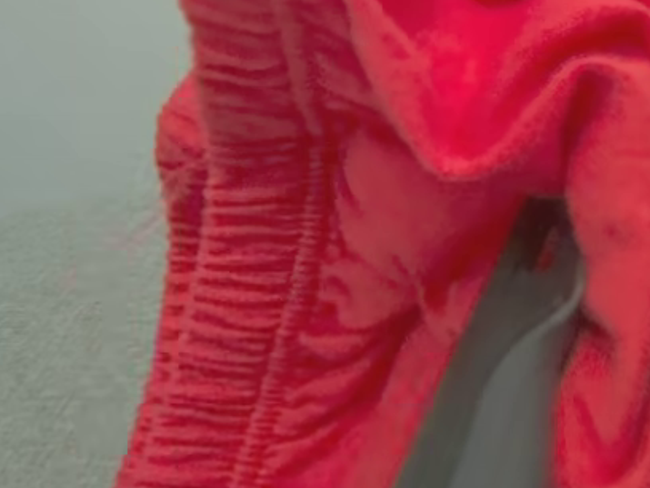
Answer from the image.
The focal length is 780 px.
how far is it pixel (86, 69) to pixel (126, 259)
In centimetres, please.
37.1 cm
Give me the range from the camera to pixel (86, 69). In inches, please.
26.2 in
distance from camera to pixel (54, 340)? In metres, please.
0.309 m
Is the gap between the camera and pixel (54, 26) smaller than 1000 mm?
yes
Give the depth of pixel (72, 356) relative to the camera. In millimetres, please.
299 mm
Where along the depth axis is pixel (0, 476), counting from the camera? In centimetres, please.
26.5 cm
